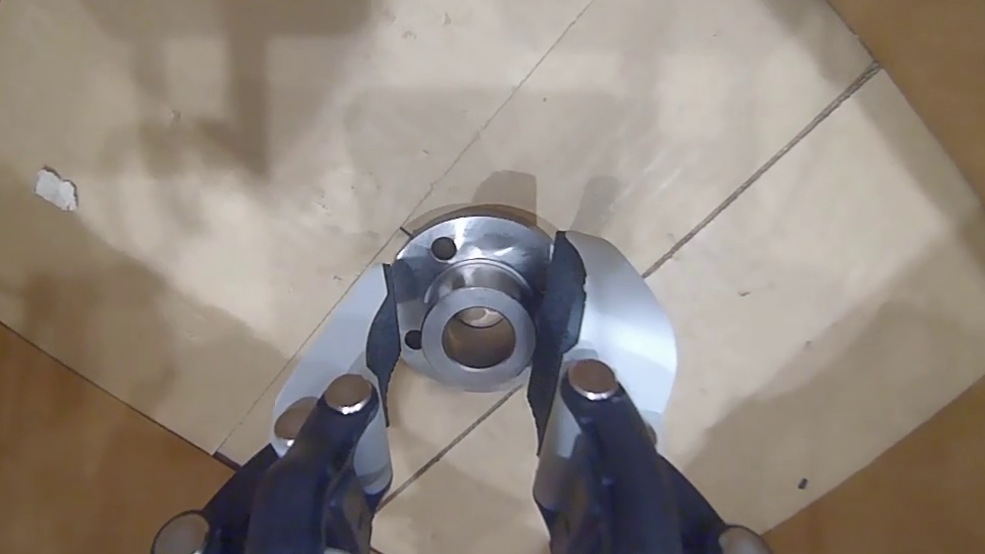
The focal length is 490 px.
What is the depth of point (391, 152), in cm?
12.4
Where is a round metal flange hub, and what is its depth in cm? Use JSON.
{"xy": [478, 332], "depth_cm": 13.4}
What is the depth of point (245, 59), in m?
0.117
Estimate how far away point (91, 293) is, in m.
0.146
